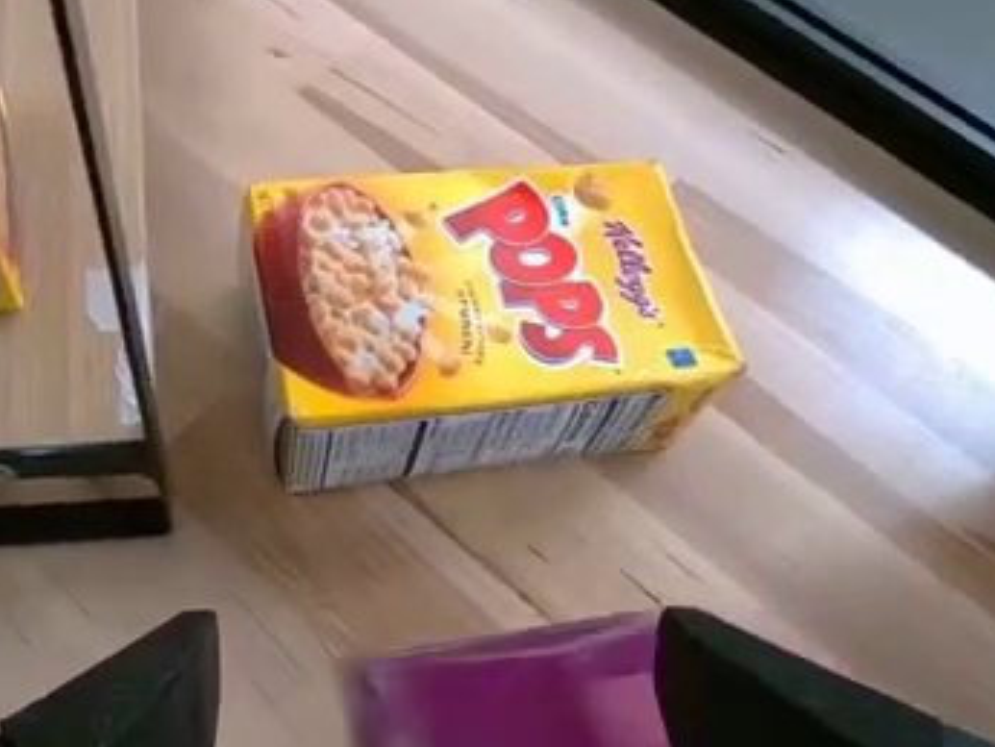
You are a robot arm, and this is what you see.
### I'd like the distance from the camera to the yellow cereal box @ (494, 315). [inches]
9.4 in

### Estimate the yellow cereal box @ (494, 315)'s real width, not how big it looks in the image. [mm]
79 mm

